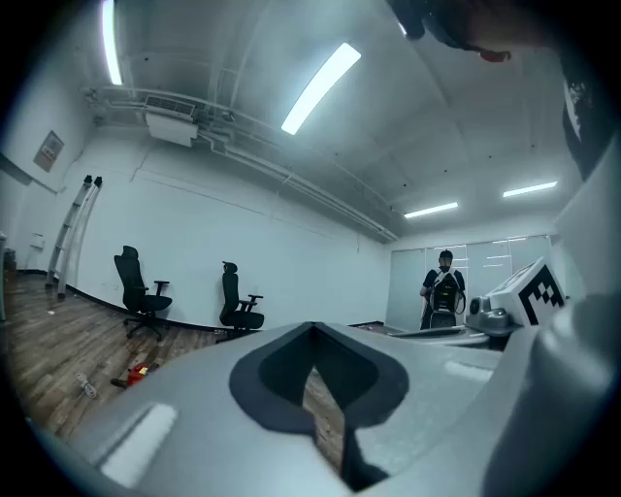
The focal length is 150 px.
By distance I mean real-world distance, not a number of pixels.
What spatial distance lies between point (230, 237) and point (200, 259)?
0.597 metres

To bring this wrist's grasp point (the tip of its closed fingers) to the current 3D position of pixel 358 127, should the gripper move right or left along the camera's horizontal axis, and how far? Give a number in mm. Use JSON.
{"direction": "right", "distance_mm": 841}

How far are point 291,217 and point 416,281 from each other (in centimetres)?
369.5

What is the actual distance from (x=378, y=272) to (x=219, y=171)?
15.954 feet

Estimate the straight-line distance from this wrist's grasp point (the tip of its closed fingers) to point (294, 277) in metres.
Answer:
2.767

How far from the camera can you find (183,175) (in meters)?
1.834

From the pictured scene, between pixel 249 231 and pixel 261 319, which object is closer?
pixel 261 319

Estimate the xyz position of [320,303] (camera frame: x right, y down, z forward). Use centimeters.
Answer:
(19.6, 116.6, 308.5)

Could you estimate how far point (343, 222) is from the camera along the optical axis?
12.235 feet

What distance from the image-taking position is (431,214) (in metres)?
3.490

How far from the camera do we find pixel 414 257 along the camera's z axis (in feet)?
12.249

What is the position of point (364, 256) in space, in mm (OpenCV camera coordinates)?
(1501, 196, 4046)

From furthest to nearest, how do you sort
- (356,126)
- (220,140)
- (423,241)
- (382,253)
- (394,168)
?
(382,253) → (423,241) → (394,168) → (356,126) → (220,140)

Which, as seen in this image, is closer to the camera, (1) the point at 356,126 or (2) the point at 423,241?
(1) the point at 356,126

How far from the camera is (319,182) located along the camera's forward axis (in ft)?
10.497

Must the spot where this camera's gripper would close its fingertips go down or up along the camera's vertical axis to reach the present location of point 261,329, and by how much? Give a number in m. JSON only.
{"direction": "down", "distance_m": 1.367}

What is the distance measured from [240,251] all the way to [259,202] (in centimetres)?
97.9

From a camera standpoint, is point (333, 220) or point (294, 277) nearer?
point (294, 277)

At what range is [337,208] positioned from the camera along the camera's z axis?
3.112 metres

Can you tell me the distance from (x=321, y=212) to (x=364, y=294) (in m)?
2.546

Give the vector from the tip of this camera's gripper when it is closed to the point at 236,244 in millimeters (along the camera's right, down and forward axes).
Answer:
(-1262, -150, 2173)

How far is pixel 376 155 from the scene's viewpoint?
2667 mm

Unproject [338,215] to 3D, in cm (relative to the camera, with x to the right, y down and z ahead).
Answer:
(67.4, -89.2, 365.0)

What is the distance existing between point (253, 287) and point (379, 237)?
4120 mm

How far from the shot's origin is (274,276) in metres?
2.593

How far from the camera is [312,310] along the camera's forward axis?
297.2cm

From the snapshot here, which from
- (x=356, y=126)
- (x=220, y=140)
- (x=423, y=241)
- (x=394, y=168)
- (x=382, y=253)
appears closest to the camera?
(x=220, y=140)
